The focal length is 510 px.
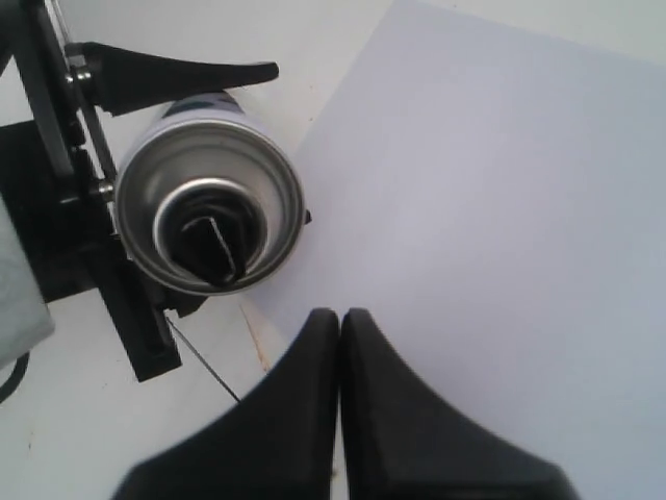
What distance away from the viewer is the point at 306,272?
30.3cm

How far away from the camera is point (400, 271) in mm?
266

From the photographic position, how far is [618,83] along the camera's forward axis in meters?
0.231

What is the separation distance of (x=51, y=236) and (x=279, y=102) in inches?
8.44

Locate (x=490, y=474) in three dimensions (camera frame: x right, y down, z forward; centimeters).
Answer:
(1.6, 2.5, 5.4)

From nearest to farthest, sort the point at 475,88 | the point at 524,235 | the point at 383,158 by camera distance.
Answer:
the point at 524,235, the point at 475,88, the point at 383,158

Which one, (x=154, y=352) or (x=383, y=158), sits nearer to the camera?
(x=154, y=352)

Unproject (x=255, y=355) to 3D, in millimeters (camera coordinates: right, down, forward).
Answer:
(-45, 75, 305)

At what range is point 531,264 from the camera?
22.9 cm

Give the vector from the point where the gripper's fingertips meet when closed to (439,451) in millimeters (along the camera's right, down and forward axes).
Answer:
(11, -8, -60)

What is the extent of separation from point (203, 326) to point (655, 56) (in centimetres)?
28.9

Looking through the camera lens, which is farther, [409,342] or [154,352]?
[409,342]

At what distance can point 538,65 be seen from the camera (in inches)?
10.12

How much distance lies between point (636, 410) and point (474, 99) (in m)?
0.163

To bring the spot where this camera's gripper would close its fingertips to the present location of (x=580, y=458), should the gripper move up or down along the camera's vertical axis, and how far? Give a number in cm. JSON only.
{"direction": "down", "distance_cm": 5.3}

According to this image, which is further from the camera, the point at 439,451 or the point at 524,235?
the point at 524,235

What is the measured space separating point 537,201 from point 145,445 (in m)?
0.282

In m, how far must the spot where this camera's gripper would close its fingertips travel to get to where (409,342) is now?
0.138

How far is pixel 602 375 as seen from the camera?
20.1 cm

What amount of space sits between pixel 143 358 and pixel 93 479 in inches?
8.17

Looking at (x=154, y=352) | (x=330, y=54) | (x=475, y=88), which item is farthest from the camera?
(x=330, y=54)

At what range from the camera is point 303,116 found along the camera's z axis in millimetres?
347

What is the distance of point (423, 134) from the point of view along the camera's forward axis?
0.933 ft

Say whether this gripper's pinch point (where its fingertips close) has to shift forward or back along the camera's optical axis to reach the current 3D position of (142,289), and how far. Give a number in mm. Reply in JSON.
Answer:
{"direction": "forward", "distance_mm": 83}

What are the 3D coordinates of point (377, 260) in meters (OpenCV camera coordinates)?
(0.024, 0.017, 0.277)

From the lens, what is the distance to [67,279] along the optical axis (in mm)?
191
